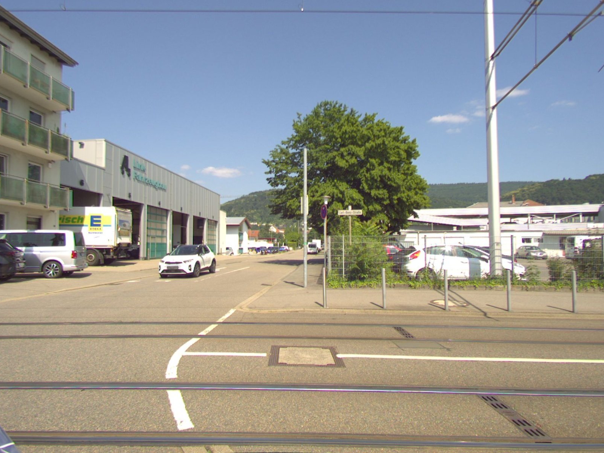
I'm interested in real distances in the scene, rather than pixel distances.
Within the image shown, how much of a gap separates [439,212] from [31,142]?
69913 mm

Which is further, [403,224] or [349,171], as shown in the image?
[403,224]

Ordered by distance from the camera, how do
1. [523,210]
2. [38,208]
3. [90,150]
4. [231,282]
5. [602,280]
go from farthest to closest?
[523,210] → [90,150] → [38,208] → [231,282] → [602,280]

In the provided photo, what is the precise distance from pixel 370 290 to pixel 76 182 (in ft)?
66.4

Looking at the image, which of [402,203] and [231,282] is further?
[402,203]

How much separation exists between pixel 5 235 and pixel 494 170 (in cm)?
1785

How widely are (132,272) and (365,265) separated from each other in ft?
47.4

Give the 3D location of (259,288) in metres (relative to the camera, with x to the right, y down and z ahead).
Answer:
(-1.56, 2.17, 13.51)

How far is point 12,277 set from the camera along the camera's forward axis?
43.8ft

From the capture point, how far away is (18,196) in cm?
1638

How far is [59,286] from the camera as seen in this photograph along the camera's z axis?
12997 millimetres

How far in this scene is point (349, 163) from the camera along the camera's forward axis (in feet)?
85.3

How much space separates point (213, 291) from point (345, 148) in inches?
690

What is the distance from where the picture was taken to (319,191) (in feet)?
87.5

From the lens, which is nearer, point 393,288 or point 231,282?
point 393,288

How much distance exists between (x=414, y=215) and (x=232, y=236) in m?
41.4

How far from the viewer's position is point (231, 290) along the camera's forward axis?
12.7 metres

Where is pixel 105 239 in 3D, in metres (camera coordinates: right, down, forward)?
(-12.14, 0.77, 22.43)

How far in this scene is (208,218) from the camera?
160ft

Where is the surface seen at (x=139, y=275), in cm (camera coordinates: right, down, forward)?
(-850, 247, 1910)

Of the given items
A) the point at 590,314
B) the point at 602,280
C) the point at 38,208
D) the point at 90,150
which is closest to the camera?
the point at 590,314

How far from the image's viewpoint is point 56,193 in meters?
19.0

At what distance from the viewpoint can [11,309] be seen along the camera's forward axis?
8.27 metres
